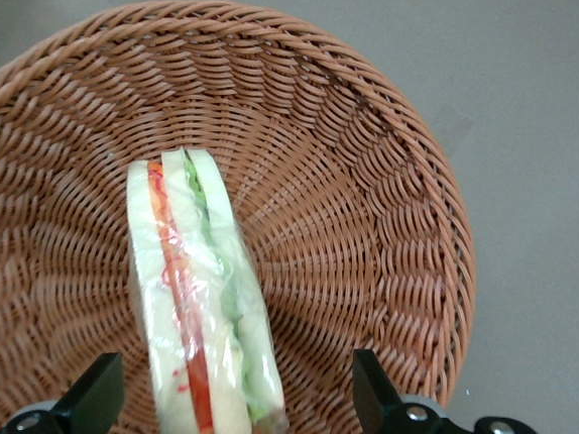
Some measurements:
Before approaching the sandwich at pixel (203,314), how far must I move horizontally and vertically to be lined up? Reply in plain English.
Slide 12 millimetres to the left and 14 millimetres up.
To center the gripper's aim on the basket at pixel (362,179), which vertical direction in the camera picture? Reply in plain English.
Up, as the camera sees it.
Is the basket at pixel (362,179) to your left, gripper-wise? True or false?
false
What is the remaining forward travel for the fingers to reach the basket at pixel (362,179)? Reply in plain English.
The basket at pixel (362,179): 86 millimetres.
